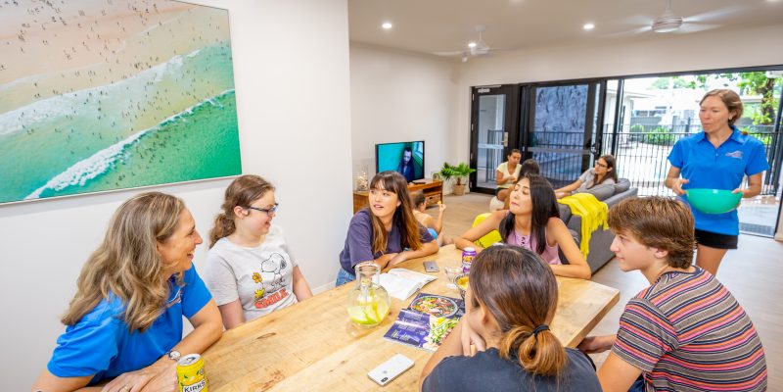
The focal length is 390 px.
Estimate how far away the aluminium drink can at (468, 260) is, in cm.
169.2
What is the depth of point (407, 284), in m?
1.65
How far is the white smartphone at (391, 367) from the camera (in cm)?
107.0
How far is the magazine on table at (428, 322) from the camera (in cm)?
132.4
